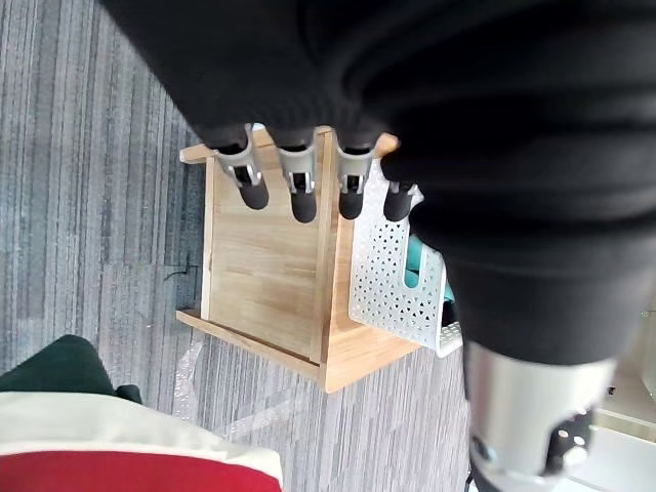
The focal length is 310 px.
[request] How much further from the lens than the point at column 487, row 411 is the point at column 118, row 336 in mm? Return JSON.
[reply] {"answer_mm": 554}
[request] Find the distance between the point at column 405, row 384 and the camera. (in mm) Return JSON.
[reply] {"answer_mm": 1681}
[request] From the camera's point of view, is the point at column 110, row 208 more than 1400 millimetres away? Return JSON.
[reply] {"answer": false}
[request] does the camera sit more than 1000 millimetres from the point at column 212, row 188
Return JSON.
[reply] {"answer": false}
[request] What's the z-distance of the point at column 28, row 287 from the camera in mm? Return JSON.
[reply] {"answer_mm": 511}
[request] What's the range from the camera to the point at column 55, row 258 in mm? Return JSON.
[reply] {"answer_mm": 535}
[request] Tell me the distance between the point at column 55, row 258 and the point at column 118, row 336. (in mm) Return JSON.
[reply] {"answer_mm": 183}
